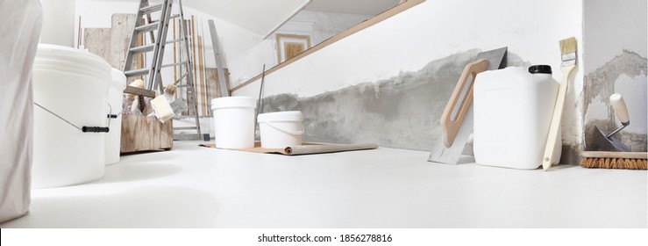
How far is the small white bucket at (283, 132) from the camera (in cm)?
219.7
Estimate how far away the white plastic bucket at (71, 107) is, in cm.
85.6
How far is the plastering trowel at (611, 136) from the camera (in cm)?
105.7
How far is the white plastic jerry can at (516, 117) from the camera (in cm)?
112.3
